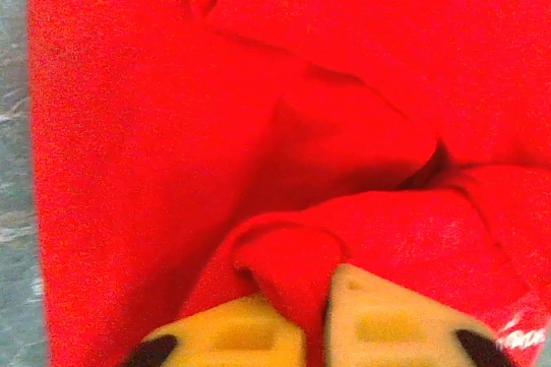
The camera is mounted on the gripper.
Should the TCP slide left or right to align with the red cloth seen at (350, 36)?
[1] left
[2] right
2
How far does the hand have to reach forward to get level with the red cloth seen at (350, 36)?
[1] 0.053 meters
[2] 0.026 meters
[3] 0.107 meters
1
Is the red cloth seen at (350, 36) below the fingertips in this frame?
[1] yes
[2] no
2
